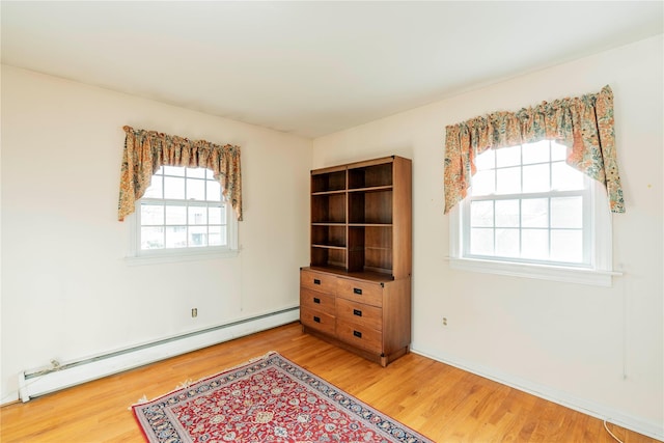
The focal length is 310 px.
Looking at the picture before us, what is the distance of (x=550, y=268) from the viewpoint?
2.46 metres

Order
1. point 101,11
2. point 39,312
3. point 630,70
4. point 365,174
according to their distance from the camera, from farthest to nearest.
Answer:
point 365,174 → point 39,312 → point 630,70 → point 101,11

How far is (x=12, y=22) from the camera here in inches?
75.2

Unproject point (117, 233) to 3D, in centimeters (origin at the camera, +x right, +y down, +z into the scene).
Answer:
(-202, 12, 293)

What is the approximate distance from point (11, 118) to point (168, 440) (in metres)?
2.67

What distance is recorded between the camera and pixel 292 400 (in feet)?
8.00

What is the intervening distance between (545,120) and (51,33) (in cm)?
354

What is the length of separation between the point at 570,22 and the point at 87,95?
3723 millimetres

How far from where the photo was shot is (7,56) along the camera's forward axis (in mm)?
2289

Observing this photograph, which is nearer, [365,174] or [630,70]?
[630,70]

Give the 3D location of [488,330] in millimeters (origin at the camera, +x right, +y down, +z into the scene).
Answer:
(1409, 983, 2809)

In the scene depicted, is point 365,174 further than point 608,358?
Yes

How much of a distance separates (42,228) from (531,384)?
421 cm

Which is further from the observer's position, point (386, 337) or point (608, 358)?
point (386, 337)

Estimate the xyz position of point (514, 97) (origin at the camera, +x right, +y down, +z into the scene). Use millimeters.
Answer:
(1560, -1066, 2666)

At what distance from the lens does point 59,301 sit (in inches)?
104

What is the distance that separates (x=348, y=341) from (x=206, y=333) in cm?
157

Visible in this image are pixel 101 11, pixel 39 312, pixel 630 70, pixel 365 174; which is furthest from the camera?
pixel 365 174

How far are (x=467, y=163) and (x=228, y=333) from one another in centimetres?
317

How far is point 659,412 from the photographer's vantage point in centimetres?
203

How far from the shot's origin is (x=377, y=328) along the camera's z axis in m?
3.04

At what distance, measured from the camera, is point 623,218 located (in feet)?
7.12

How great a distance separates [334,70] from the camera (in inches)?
98.8
